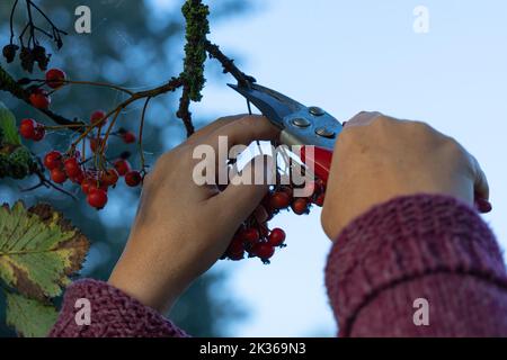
Could you estimate how far the red handle of shears at (326, 167) is from the camera? Answer in a sentence.
Answer: The red handle of shears at (326, 167) is at a depth of 832 millimetres.
What's the range from the camera to the point at (77, 255)? Answer in a sentence.
Answer: The point at (77, 255) has a depth from the camera of 806 millimetres.
How far away does the garden shears at (305, 128) sit from the point where this was shot? Answer in a sentence.
Answer: The camera sees the garden shears at (305, 128) at a depth of 856 millimetres.
Distance of the berry stem at (141, 134) relative to the point at (14, 291)? Answer in a sentence.
Answer: Taking depth into account, the point at (14, 291) and the berry stem at (141, 134) are 142 millimetres apart.
The point at (353, 303) vs the berry stem at (141, 134), which is nearer the lens? Answer in a sentence.
Answer: Looking at the point at (353, 303) and the berry stem at (141, 134), the camera sits closer to the point at (353, 303).
Estimate depth: the point at (97, 162). Answer in a sentence.
Answer: The point at (97, 162) appears at a camera distance of 871 millimetres.
How far from the camera would you say the point at (14, 291) is? Answer in a sentence.
Answer: The depth of the point at (14, 291) is 793 millimetres.
